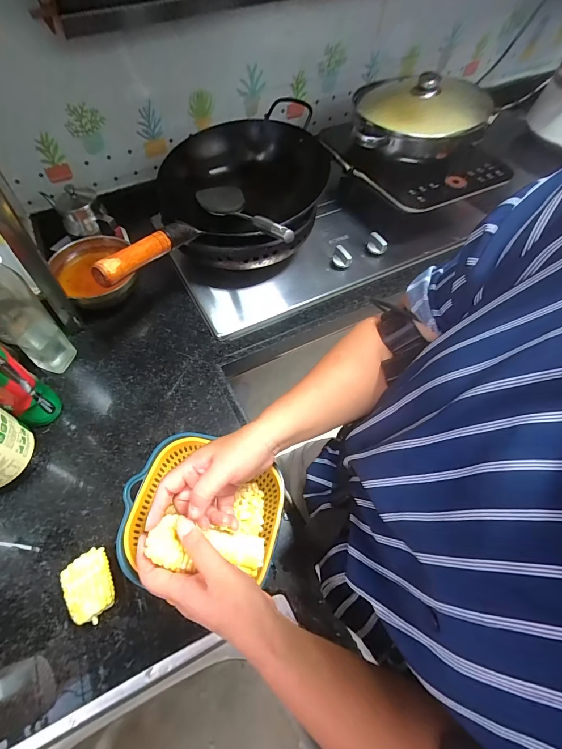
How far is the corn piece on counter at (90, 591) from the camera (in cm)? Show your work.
Edges: (94, 547), (94, 625)
True size ≈ 9.4 cm
Apparent size = 625 − 547 = 78 px
Focal length ≈ 330 px
Distance = focal length × true size / apparent size = 330 × 9.4 / 78 = 39.8 cm
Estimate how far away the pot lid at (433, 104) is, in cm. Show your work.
Edges: (355, 104), (494, 104)
True size ≈ 27.8 cm
Apparent size = 494 − 355 = 139 px
Distance = focal length × true size / apparent size = 330 × 27.8 / 139 = 66.0 cm
